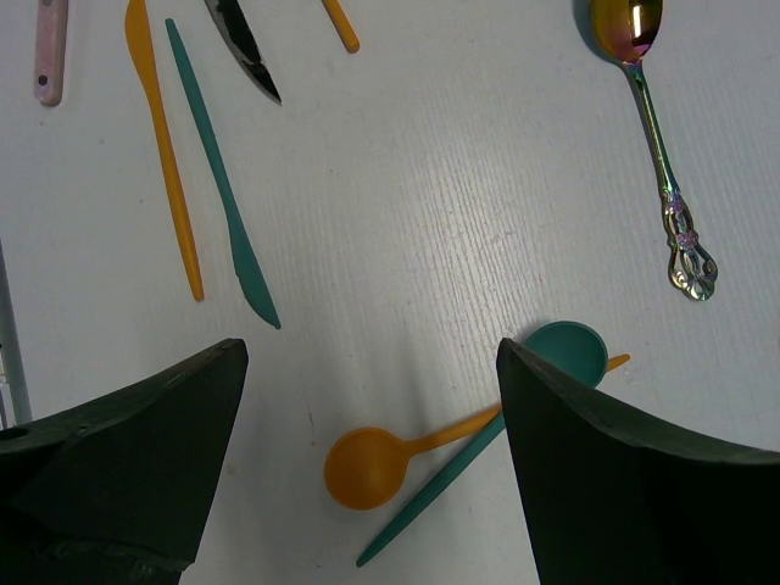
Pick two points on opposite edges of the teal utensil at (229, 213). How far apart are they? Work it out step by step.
Physical size ≈ 17.7 cm
Endpoints: (168, 37), (266, 320)
Size in pixels = √((266 − 168)² + (320 − 37)²) = 299 px
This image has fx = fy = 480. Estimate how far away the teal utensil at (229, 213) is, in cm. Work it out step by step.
Distance from the camera = focal length × physical size / size in pixels = 480 × 17.7 / 299 = 28.4 cm
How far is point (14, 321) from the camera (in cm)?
27.2
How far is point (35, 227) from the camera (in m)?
0.274
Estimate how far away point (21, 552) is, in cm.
6.3
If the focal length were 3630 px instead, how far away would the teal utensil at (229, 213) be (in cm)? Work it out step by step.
Distance from the camera = focal length × physical size / size in pixels = 3630 × 17.7 / 299 = 214.9 cm
